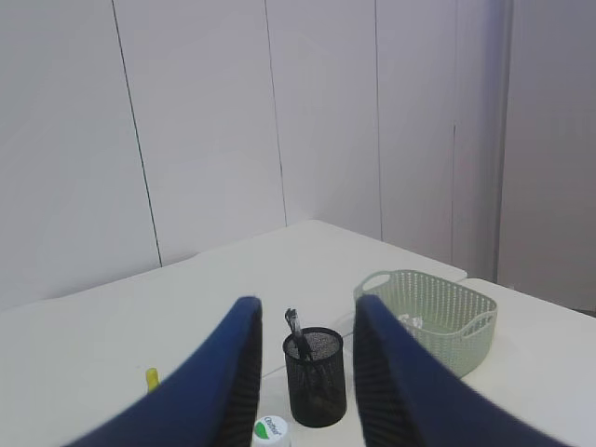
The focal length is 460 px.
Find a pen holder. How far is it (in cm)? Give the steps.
Location: (315, 377)
Opposite edges: (287, 379), (344, 375)
Span in pixels = √((344 − 287)² + (379 − 375)²) = 57 px
Actual span ≈ 7.7 cm
Depth = focal length × actual span ÷ span in pixels = 460 × 7.7 ÷ 57 = 62.1 cm
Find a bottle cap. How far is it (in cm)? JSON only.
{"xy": [270, 432], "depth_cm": 37.2}
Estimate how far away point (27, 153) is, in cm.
100.4
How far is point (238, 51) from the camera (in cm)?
122.4
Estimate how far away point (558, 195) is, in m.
1.769
